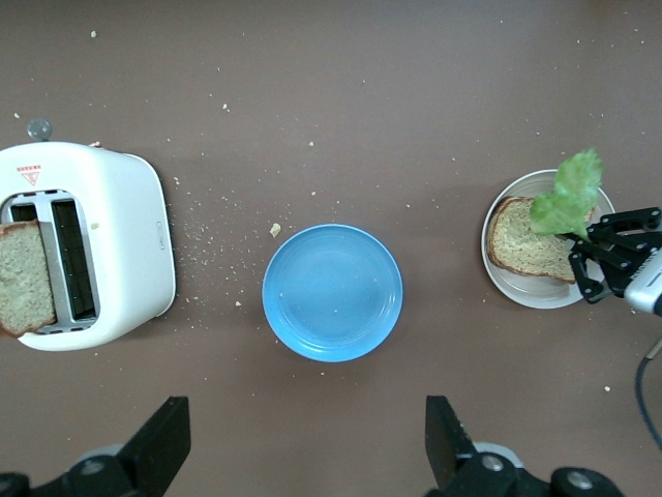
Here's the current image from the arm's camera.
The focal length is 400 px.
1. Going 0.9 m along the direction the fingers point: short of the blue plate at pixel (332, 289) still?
Nope
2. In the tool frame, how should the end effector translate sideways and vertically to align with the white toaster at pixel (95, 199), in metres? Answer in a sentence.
In the tool frame, pointing the fingers straight at the white toaster at pixel (95, 199) calls for a shift of 0.236 m to the left and 0.096 m up.
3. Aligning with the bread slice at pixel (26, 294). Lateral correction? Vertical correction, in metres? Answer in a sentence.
Move 0.293 m to the left and 0.002 m up to align with the bread slice at pixel (26, 294).
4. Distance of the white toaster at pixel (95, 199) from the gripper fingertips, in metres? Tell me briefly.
Something like 0.360 m.
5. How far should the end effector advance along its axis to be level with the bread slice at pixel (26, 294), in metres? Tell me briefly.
Looks like 0.227 m.
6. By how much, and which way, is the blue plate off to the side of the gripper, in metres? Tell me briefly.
Should be 0.007 m to the right.
